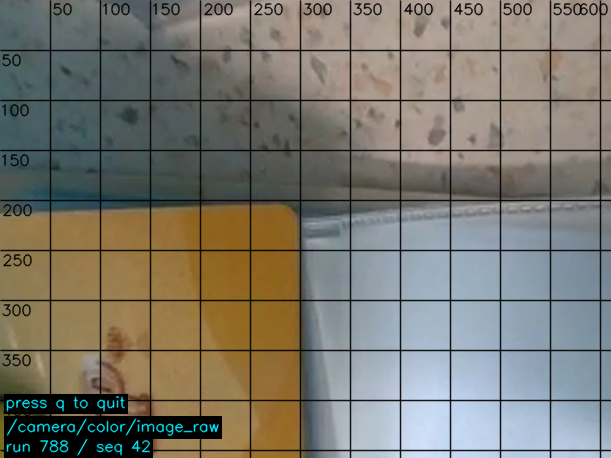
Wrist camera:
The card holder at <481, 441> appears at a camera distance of 13.3 cm.
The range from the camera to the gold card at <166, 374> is 13.6 cm.
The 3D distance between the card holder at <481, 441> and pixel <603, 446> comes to 2.0 cm.
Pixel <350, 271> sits 14.1 cm from the camera.
